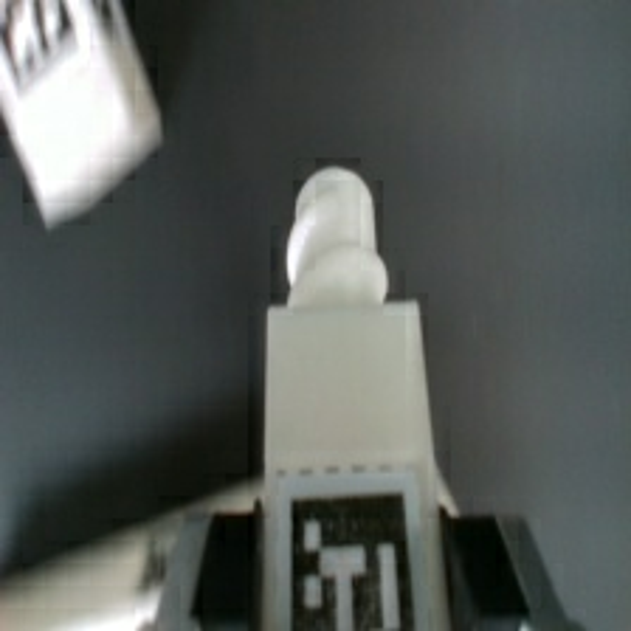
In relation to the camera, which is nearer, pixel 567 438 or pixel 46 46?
pixel 46 46

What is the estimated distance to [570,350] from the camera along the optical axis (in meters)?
0.184

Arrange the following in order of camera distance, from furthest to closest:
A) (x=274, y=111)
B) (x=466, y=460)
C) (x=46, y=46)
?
(x=466, y=460) > (x=274, y=111) > (x=46, y=46)

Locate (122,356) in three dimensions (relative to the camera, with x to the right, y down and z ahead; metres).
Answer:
(-0.073, 0.010, 0.165)

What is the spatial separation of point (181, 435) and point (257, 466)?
0.099 ft

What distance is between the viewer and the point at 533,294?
0.179 m

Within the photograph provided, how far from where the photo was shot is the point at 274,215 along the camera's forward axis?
0.536 feet

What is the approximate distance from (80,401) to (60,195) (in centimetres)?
5.4

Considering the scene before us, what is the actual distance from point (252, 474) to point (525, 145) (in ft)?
0.419

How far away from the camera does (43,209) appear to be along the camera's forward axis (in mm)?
155

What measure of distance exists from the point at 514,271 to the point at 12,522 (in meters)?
0.201

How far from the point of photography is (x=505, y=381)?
18.3cm

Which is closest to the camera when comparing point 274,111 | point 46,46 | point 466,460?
point 46,46

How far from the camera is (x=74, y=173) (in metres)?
0.127

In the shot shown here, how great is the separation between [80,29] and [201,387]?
3.13 inches

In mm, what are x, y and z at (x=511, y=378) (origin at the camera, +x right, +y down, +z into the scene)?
(79, 16, 183)

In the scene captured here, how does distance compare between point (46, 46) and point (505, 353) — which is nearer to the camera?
point (46, 46)

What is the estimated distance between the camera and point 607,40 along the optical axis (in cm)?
16.7

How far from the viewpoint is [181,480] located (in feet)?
0.573

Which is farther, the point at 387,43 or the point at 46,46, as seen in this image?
the point at 387,43

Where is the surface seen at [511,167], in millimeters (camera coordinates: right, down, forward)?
(73, -31, 170)

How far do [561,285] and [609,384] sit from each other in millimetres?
35

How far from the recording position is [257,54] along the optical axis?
6.10 inches
